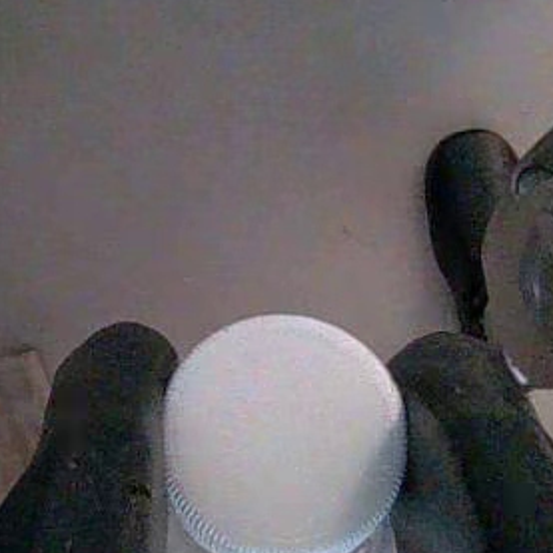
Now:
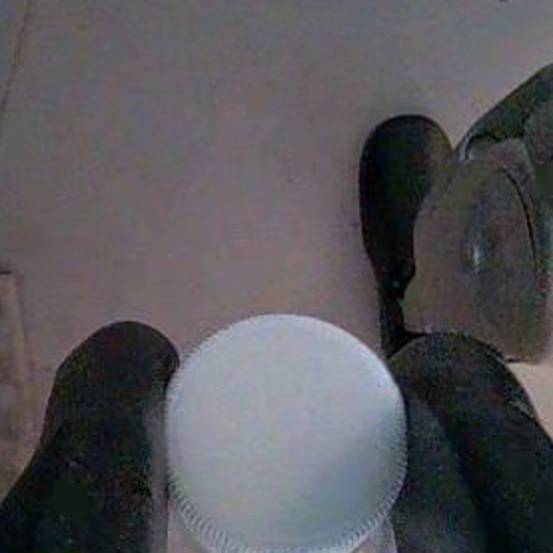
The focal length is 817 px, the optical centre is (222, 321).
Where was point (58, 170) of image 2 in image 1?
[52, 242]
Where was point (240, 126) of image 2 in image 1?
[209, 161]
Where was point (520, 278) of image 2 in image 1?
moved
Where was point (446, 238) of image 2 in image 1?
moved
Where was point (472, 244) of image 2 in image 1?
moved
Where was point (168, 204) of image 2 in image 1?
[160, 250]
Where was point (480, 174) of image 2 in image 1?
moved
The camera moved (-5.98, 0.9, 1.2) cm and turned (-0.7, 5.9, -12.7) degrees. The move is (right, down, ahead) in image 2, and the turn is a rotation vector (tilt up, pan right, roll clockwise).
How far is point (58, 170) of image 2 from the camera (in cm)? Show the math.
Same point in image 1: (52, 242)
Lens distortion: small
Corrected for the turn = (52, 242) rotated by (0.7, -5.9, 12.7) degrees = (-14, 184)
Shift in x = -14 − 58 = -72 px
Pixels from centre = -14 − 222 = -236 px
Depth = (focal length × move right − pixels from centre × move ahead) ÷ shift = (817 × (-5.98) − (-236) × 1.2) ÷ (-72) = (-4885.66 − (-283.2)) ÷ (-72) = -4602.46 ÷ (-72) = 63.9 cm
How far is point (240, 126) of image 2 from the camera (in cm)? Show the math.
Same point in image 1: (209, 161)
Lens distortion: small
Corrected for the turn = (209, 161) rotated by (0.7, -5.9, 12.7) degrees = (162, 142)
Shift in x = 162 − 240 = -78 px
Pixels from centre = 162 − 222 = -60 px
Depth = (focal length × move right − pixels from centre × move ahead) ÷ shift = (817 × (-5.98) − (-60) × 1.2) ÷ (-78) = (-4885.66 − (-72)) ÷ (-78) = -4813.66 ÷ (-78) = 61.7 cm
